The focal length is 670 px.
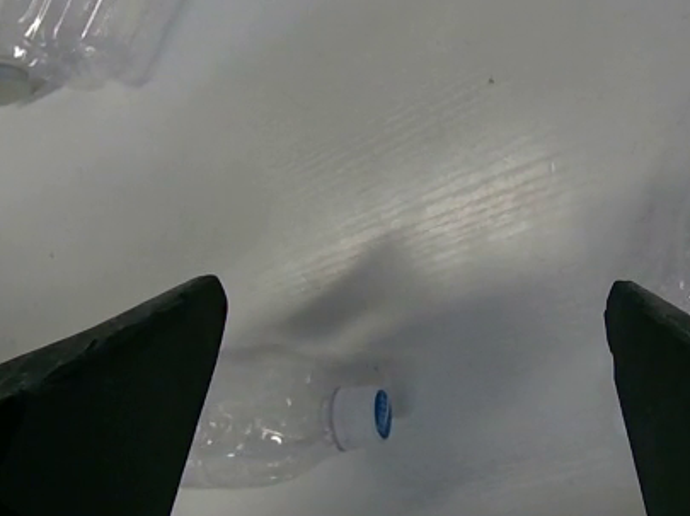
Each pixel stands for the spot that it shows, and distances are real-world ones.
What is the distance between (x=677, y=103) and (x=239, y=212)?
23.8cm

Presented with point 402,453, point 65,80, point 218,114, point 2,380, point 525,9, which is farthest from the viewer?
point 65,80

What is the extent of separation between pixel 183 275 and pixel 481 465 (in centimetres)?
20.4

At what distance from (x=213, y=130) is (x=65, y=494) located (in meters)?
0.310

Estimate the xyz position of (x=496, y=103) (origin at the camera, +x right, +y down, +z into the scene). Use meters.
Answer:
(0.071, -0.073, 0.304)

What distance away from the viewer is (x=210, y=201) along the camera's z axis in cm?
39.7

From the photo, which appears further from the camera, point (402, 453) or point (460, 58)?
point (402, 453)

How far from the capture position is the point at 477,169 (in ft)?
1.031

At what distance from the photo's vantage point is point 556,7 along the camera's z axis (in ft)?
0.932

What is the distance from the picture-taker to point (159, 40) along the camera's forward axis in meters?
0.399

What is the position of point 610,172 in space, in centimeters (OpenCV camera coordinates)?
(11.8, -3.8, 28.4)

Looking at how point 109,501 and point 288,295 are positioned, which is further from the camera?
point 288,295

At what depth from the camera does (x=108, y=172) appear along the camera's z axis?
433 millimetres

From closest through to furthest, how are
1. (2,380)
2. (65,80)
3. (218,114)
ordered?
(2,380), (218,114), (65,80)

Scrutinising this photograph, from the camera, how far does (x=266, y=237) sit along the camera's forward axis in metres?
0.381

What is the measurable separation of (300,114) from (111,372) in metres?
0.266

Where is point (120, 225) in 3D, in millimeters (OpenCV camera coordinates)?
(-137, -21, 434)

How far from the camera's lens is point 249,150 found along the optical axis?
0.378 m

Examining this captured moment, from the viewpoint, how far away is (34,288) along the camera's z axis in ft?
1.579

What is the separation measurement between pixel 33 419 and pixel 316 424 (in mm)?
302

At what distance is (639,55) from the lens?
270 millimetres

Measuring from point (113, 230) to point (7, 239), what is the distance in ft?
0.323

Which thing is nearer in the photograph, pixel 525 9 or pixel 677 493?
pixel 677 493
